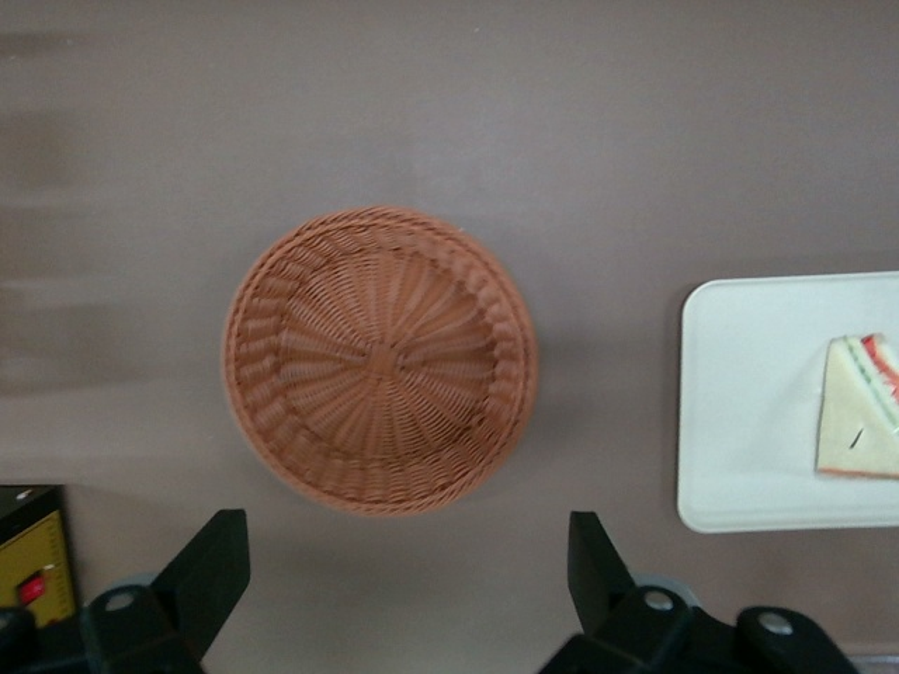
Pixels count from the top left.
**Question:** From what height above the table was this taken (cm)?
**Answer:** 54.7

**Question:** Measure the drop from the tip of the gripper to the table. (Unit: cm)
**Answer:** 39.5

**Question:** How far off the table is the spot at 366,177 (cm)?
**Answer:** 0.0

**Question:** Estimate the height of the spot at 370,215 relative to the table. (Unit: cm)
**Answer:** 5.9

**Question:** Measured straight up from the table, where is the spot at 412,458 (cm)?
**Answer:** 1.5

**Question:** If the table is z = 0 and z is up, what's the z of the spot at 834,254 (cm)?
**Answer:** 0.0

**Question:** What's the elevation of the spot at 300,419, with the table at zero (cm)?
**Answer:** 1.6

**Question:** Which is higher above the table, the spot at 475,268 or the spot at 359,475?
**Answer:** spot at 475,268

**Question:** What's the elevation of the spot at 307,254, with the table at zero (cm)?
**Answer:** 3.9

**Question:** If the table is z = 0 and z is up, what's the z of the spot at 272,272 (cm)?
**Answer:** 5.1

